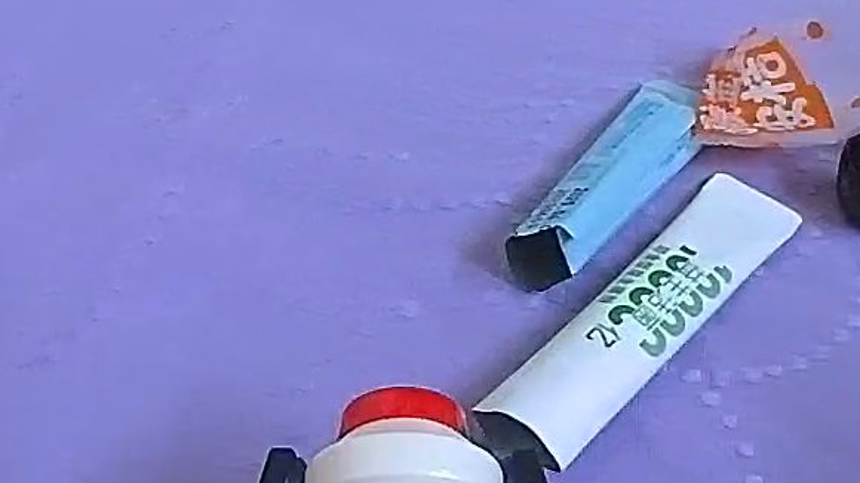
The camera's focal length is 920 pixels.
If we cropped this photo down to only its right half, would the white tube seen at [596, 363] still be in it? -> yes
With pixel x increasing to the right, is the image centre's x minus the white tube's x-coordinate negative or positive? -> negative
